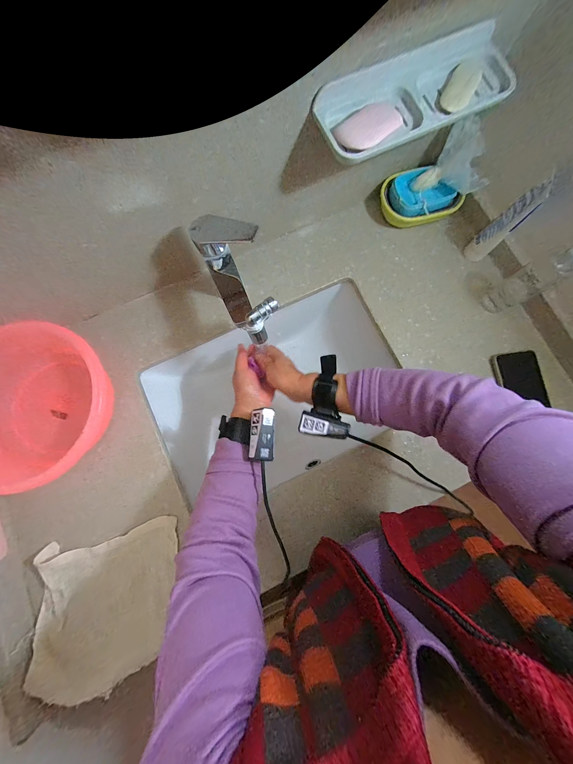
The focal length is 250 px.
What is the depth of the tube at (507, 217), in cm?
41.5
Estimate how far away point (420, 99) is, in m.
0.30
